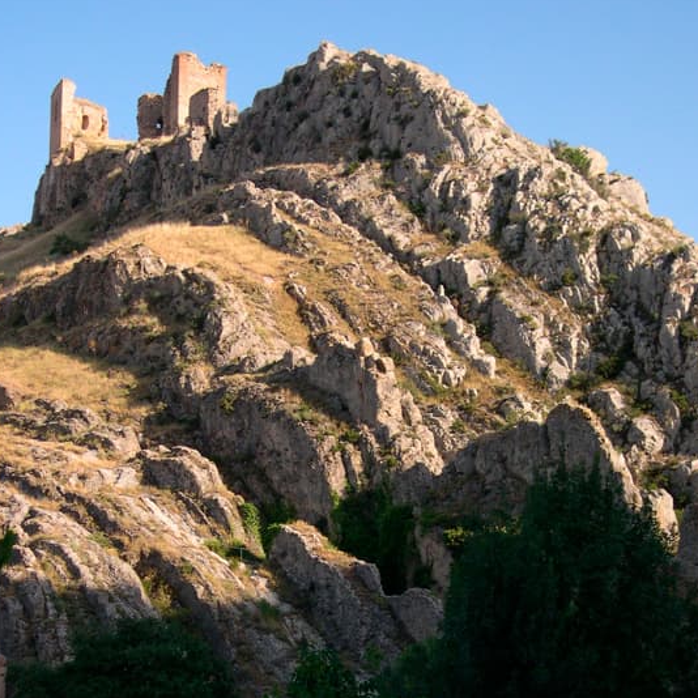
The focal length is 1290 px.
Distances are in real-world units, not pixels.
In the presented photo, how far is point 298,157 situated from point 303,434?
87.3ft

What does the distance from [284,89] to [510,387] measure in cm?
2958

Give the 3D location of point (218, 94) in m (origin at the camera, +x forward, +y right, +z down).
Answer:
(76.07, -7.66, -14.98)

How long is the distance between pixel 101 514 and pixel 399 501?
9.44 meters

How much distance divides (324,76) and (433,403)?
1108 inches

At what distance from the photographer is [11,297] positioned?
192ft

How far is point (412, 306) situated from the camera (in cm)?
5161

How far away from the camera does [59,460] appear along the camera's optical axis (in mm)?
41561

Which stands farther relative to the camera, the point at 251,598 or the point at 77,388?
the point at 77,388

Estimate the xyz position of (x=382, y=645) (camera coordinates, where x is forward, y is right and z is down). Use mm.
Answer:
(36736, 947, 8407)

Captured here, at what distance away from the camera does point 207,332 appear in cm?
4864

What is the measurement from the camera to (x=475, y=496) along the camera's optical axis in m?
40.8

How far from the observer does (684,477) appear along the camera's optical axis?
42.9m

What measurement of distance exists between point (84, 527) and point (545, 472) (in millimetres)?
13942

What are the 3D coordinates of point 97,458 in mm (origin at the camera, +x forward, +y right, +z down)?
(42588, -8283, 3593)

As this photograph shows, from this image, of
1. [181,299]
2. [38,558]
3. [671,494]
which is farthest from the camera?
[181,299]

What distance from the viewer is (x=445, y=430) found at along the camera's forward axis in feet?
147

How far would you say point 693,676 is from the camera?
97.8 ft

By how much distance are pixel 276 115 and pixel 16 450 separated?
32951 mm

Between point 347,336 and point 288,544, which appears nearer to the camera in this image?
point 288,544

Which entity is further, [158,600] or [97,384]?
[97,384]

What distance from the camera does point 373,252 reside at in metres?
55.9

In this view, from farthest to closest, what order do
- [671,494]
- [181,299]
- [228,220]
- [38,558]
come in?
1. [228,220]
2. [181,299]
3. [671,494]
4. [38,558]
